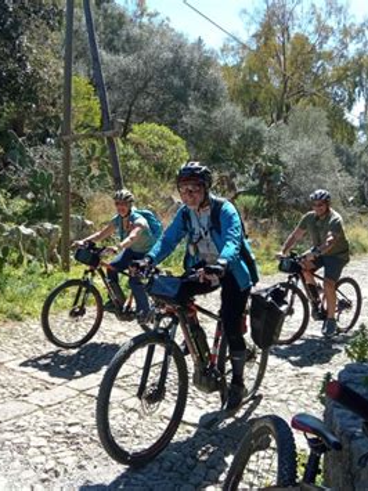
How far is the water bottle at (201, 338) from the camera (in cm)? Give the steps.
Edges: (192, 316), (208, 361)
Real size ≈ 33.0 cm
Size in pixels = √((208 - 192)² + (361 - 316)²) = 48 px
Focal length ≈ 610 px
Depth = focal length × real size / size in pixels = 610 × 33.0 / 48 = 419.4 cm
